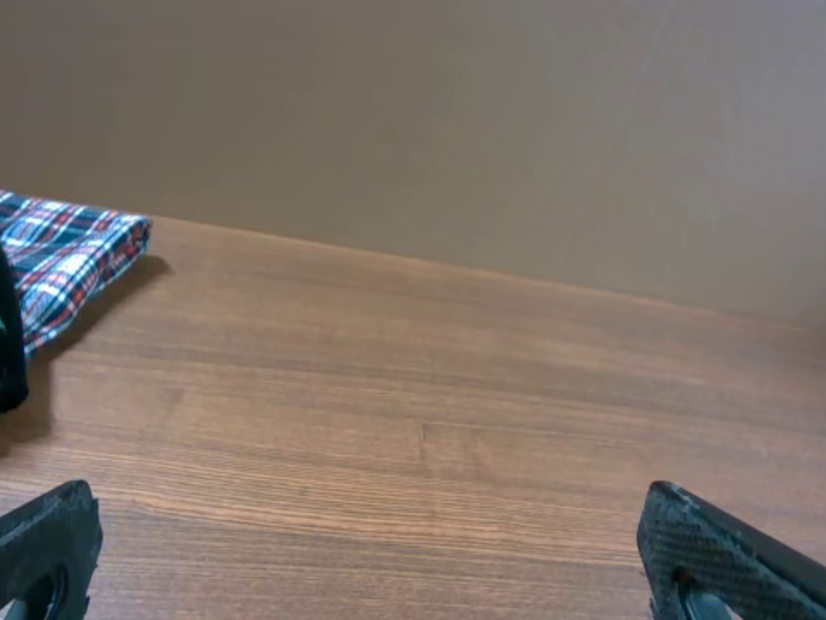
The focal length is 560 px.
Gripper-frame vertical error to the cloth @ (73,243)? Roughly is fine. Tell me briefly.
You'd move 7 centimetres down.
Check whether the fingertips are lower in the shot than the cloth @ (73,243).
Yes.
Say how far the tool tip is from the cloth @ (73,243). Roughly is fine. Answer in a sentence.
The gap between the jaw tips and the cloth @ (73,243) is about 42 centimetres.
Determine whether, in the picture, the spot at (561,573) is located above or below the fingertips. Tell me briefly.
In the picture, the spot at (561,573) is below the fingertips.
